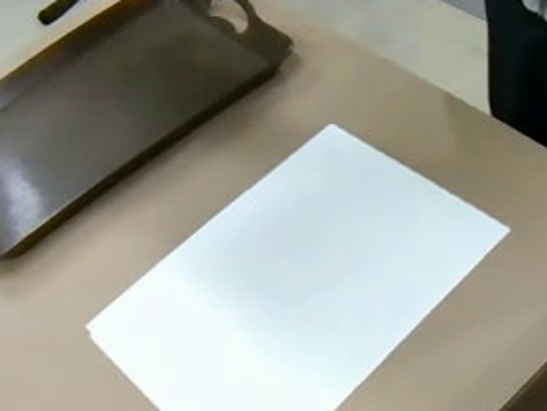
In this picture, how far from the camera is the point at x=204, y=104 in centimeters? Answer: 76.6 centimetres
Find the distance between the point at x=200, y=261 and the camera. Measure in centimeters. Answer: 63.2 centimetres
Give the 3D distance separating the point at x=224, y=235 and the point at x=70, y=296. Measure in centimeters. Answer: 15.1 centimetres
What margin of depth does the point at x=15, y=249 have over the point at x=383, y=373 in centimeters? Answer: 15.2 centimetres
30 centimetres: is the point at x=70, y=296 farther than that from the camera? Answer: Yes
